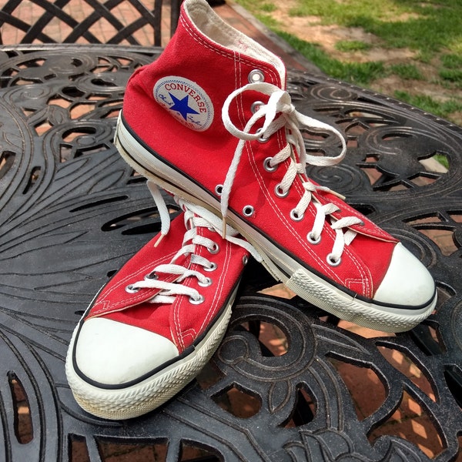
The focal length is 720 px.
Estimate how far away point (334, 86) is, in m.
0.916
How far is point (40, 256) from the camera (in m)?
0.625
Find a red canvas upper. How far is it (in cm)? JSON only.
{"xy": [181, 310], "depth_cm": 53.8}
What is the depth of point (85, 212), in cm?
68.1
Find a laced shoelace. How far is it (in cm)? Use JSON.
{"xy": [296, 145], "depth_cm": 61.3}
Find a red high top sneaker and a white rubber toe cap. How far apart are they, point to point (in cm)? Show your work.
Red high top sneaker: pixel (157, 319), depth ≈ 52.9 cm
White rubber toe cap: pixel (119, 351), depth ≈ 50.0 cm
Gap in the image plane ≈ 2.9 cm
Depth gap = 52.9 - 50.0 = 2.9 cm
Straight-line distance = √(gap in the image plane² + depth gap²) = √(2.9² + 2.9²) = 4.1 cm
